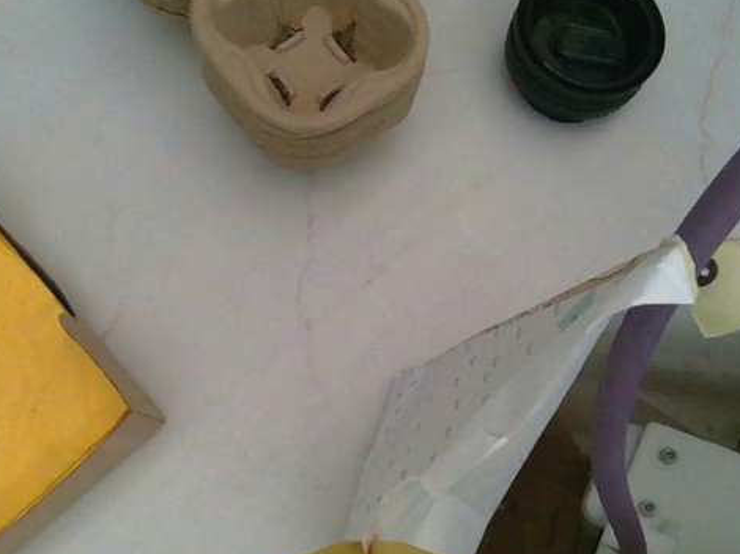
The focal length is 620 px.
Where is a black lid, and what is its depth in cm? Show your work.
Position in the image: (586, 35)
Endpoints: (506, 43), (663, 43)
Size in the image = 663 − 506 = 157 px
True size ≈ 9.3 cm
Depth = focal length × true size / size in the image = 620 × 9.3 / 157 = 36.7 cm
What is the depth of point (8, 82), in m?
0.375
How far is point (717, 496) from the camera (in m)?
0.206
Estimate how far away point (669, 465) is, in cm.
21.5
